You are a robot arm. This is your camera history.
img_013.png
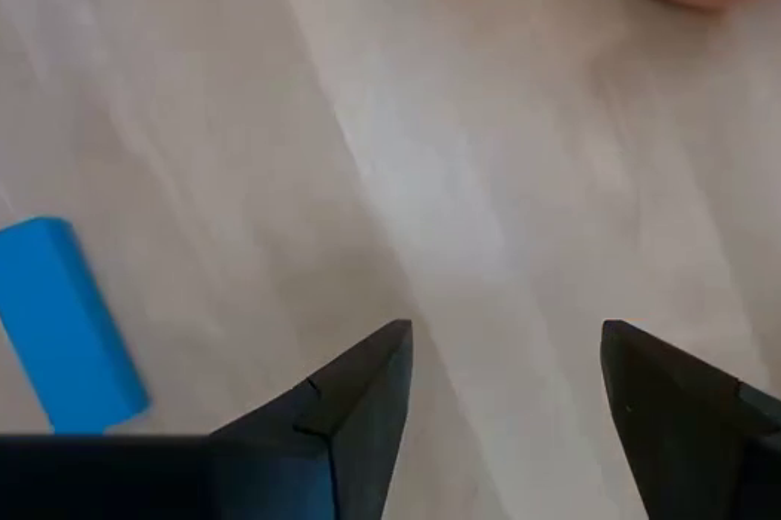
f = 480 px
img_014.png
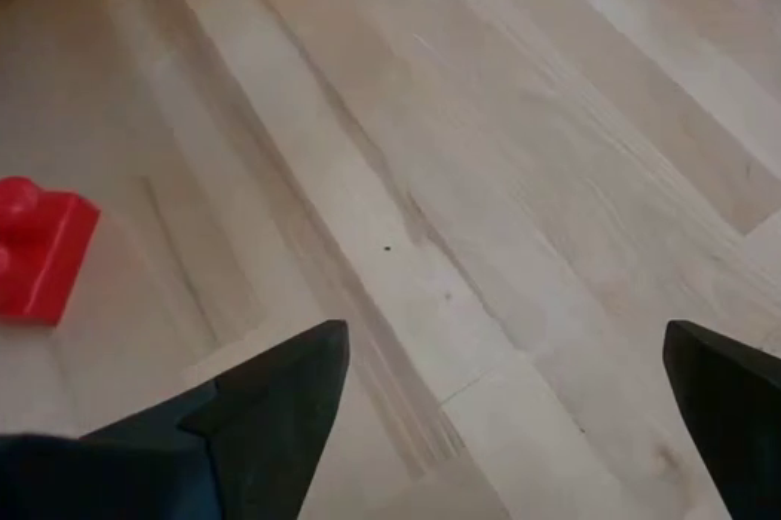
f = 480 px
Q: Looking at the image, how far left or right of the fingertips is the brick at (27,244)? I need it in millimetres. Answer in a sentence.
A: It's 210 millimetres left.
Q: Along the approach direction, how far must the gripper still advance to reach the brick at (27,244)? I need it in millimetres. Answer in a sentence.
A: It's 109 millimetres.
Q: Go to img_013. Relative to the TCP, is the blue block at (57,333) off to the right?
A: Nope
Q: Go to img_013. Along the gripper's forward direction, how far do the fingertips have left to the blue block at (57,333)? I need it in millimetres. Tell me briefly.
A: Roughly 47 millimetres ahead of the tips.
